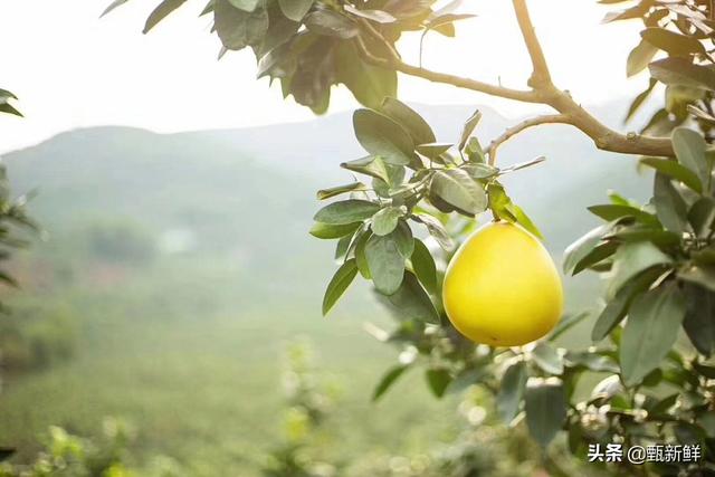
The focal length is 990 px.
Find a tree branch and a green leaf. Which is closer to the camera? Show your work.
Tree branch: at (431, 74), depth: about 144.2 cm
Green leaf: at (650, 331), depth: about 120.0 cm
Comparison: 120.0 < 144.2
Answer: green leaf
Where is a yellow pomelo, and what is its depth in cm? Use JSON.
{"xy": [503, 287], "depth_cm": 133.7}
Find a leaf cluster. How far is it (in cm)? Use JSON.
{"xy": [407, 207], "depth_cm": 134.0}
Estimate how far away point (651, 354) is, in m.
1.188
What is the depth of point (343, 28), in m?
1.415
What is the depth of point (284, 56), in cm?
153.5
